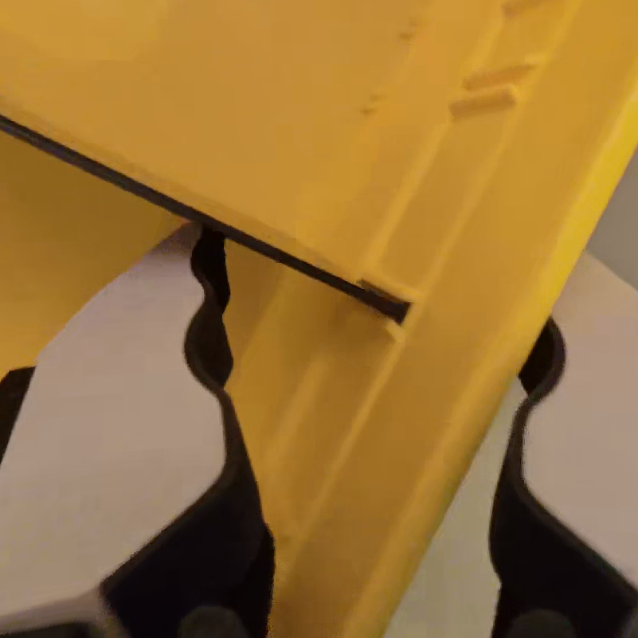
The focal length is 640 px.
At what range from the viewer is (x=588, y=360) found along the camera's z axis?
0.089 m

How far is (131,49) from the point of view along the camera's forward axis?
16.0 centimetres

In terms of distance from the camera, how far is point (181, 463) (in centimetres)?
7.8

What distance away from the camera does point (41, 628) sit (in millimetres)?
64

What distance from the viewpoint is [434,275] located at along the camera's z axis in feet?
0.377

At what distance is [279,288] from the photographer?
0.176 m
